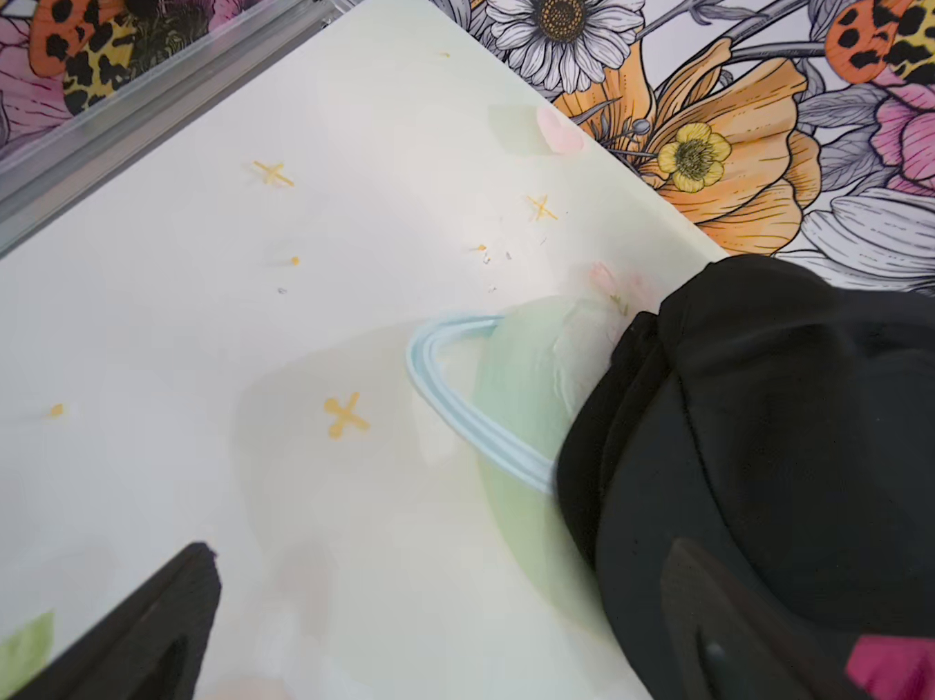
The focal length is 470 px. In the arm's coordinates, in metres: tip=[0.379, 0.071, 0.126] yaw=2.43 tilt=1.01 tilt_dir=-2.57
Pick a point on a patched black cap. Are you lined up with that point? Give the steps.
Patched black cap: pixel (808, 425)
Going straight down, the gripper lands at: (322, 568)
Error right in the picture ≈ 0.187 m
Error up in the picture ≈ 0.052 m
Picture right, in the arm's axes = (cos(yaw), sin(yaw)) = (cos(2.43), sin(2.43)) = (-0.757, 0.653)
Picture up, in the arm's axes = (-sin(yaw), cos(yaw)) = (-0.653, -0.757)
Move = error right × picture right + error up × picture up = 0.187 × (-0.757, 0.653) + 0.052 × (-0.653, -0.757) = (-0.176, 0.083) m
New position = tip + move = (0.379, 0.071) + (-0.176, 0.083) = (0.203, 0.154) m
Distance to move = √((-0.176)² + 0.083²) = 0.195 m
Lined up (within 0.02 m)? 0.195 ≥ 0.02, so no
